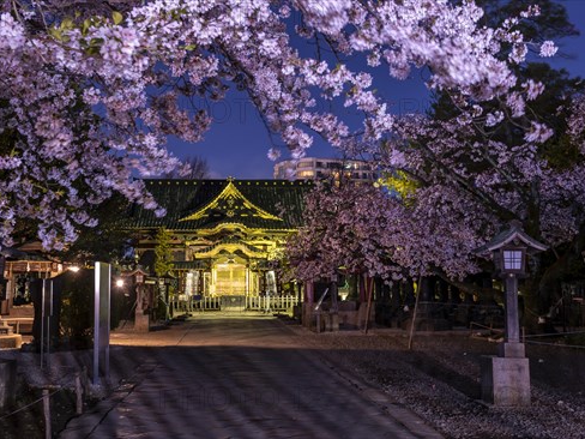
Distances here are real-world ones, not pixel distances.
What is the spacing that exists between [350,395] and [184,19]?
7.72m

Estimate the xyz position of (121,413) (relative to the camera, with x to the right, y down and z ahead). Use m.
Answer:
(-2.42, 2.74, 10.33)

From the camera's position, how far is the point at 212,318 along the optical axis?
3770 centimetres

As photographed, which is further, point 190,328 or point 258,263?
point 258,263

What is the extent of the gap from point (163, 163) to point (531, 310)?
15519 millimetres

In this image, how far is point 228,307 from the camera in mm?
42649

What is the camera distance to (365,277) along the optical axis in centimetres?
2938

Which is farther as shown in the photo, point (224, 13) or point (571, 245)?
point (571, 245)

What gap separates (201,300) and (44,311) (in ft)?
87.2

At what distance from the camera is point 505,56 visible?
24987 mm

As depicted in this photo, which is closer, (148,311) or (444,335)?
(444,335)

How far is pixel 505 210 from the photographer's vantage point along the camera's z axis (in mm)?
19468

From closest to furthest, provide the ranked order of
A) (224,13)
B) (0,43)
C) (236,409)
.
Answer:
(0,43)
(224,13)
(236,409)

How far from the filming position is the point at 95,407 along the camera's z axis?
35.6 ft

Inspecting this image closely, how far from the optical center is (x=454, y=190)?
21716mm

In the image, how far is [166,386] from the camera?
1298cm

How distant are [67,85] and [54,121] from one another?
2.01 metres

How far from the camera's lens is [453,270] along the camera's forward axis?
71.1ft

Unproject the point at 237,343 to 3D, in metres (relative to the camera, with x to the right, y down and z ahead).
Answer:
(-1.66, 3.78, 22.33)

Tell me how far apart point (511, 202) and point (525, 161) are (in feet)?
5.71

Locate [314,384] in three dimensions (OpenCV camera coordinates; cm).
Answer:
(40, 300, 1339)

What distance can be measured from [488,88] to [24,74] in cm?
418

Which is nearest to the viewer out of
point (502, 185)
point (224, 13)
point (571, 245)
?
point (224, 13)
